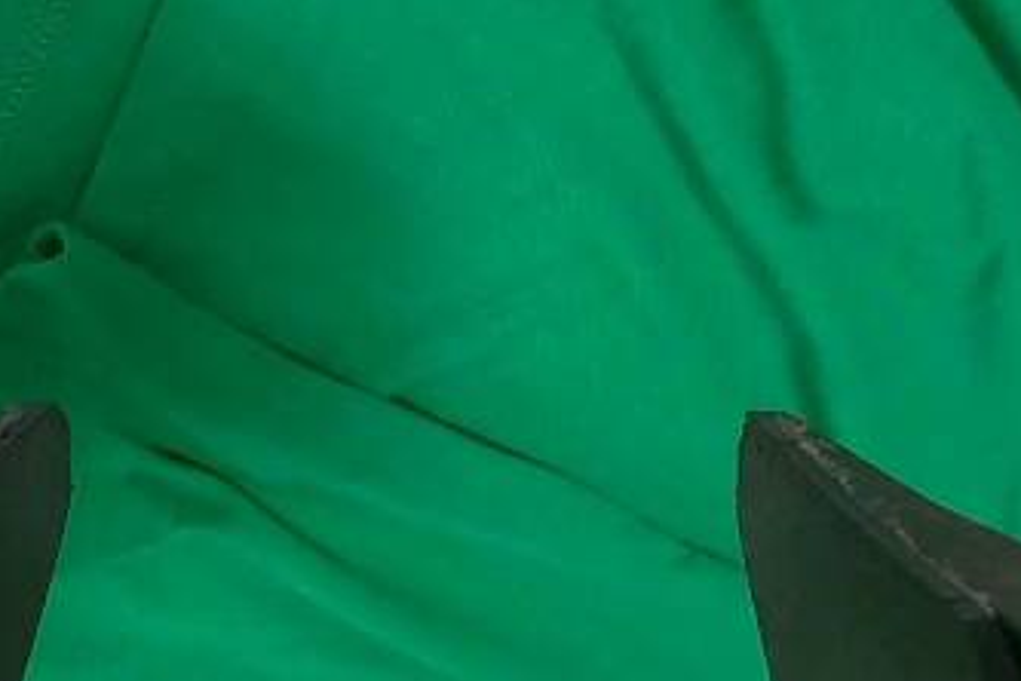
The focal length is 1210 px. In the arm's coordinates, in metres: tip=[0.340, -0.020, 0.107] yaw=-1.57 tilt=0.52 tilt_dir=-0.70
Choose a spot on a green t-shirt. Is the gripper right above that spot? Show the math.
Green t-shirt: pixel (513, 44)
Where the gripper would land: (248, 171)
Error right in the picture ≈ 0.052 m
Error up in the picture ≈ 0.020 m
Picture right, in the arm's axes = (cos(yaw), sin(yaw)) = (cos(-1.57), sin(-1.57)) = (0.001, -1.000)
Picture up, in the arm's axes = (-sin(yaw), cos(yaw)) = (1.000, 0.001)
Move = error right * picture right + error up * picture up = 0.052 * (0.001, -1.000) + 0.020 * (1.000, 0.001) = (0.020, -0.052) m
Target = tip + move = (0.340, -0.020) + (0.020, -0.052) = (0.360, -0.072) m
Length of the move = sqrt(0.020^2 + (-0.052)^2) = 0.056 m
Lined up (within 0.02 m)? 0.056 >= 0.02, so no
